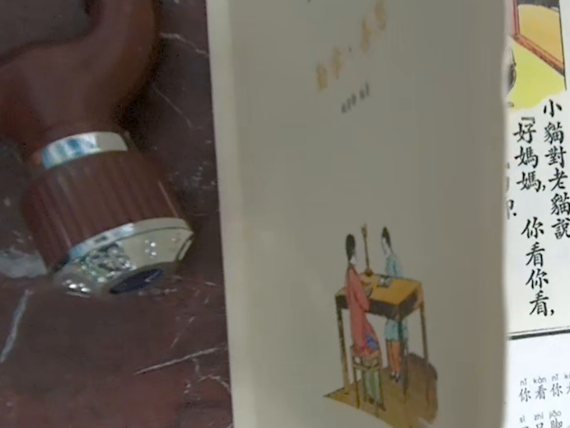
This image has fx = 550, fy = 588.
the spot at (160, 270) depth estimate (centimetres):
18.3
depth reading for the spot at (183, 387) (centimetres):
19.8
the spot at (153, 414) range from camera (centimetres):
19.7
